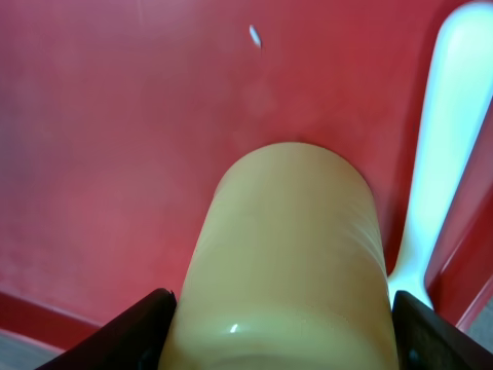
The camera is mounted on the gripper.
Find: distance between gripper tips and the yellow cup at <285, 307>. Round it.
3 cm from the fingertips.
